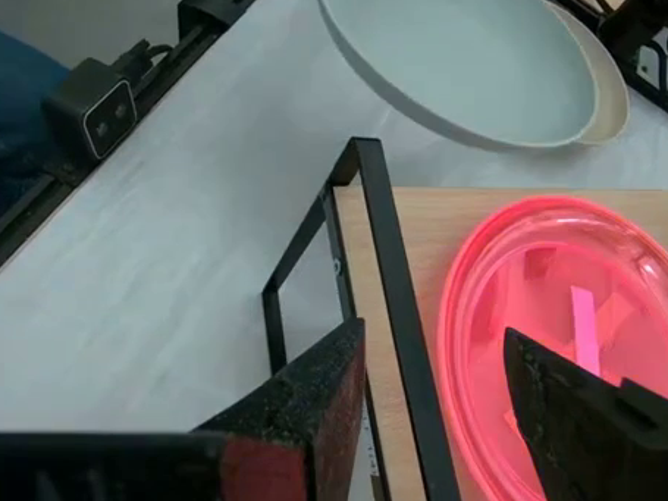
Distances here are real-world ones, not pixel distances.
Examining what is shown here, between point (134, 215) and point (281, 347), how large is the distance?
0.127 m

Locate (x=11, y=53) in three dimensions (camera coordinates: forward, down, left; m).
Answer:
(0.573, -0.222, 0.362)

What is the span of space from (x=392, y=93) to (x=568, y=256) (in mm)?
120

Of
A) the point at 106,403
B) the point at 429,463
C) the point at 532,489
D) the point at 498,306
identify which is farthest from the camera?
the point at 106,403

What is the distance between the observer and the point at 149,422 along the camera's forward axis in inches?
10.88

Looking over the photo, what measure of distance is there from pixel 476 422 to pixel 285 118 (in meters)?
0.290

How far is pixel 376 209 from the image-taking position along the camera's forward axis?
158mm

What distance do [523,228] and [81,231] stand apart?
0.259 metres

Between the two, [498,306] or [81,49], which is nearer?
[498,306]

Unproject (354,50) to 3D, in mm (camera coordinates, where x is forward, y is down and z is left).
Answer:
(243, -102, -11)

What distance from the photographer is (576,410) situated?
0.224ft

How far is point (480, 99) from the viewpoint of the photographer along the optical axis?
0.279 m

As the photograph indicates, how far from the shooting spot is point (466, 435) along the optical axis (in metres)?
0.156

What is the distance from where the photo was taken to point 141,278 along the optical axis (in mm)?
306

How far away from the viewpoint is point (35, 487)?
4.0cm

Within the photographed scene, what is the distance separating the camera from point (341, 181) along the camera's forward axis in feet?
0.639

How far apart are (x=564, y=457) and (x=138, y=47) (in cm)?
36.2

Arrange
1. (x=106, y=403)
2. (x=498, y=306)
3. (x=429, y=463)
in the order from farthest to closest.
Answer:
(x=106, y=403) → (x=498, y=306) → (x=429, y=463)

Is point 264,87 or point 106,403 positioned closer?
point 106,403

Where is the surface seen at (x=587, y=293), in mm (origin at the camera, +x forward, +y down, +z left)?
(209, 20, -118)

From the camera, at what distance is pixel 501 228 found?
0.197m

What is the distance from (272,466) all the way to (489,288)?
16.1 centimetres
